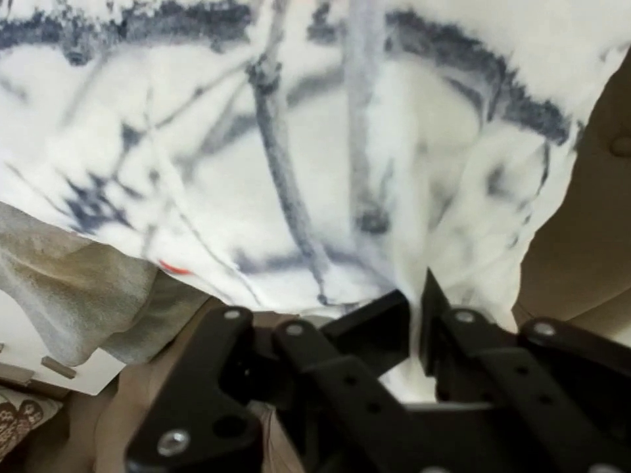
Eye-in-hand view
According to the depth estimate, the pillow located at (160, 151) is 15.1 cm from the camera.
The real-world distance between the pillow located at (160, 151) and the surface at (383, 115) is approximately 7.0 cm.
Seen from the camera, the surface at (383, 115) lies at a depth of 14.1 cm.
